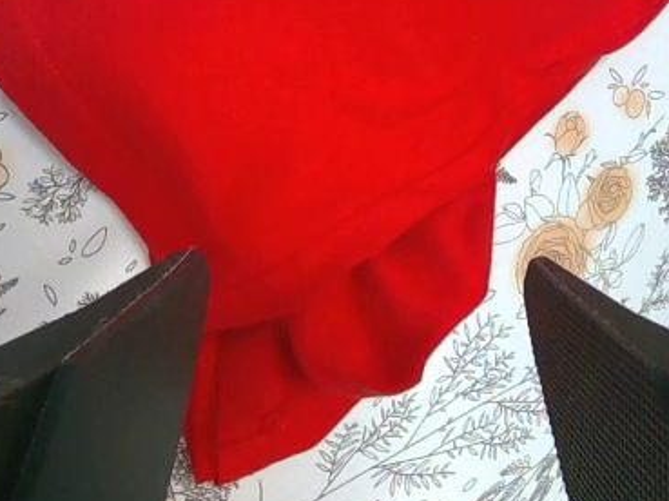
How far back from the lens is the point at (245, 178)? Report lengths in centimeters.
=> 20.2 centimeters.
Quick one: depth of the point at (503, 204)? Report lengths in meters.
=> 0.291 meters.
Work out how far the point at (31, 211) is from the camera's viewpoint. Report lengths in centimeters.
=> 21.8 centimeters.
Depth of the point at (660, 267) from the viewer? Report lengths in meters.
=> 0.341 meters.
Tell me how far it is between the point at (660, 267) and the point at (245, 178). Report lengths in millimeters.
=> 233 millimeters.
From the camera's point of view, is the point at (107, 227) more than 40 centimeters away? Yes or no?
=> No.
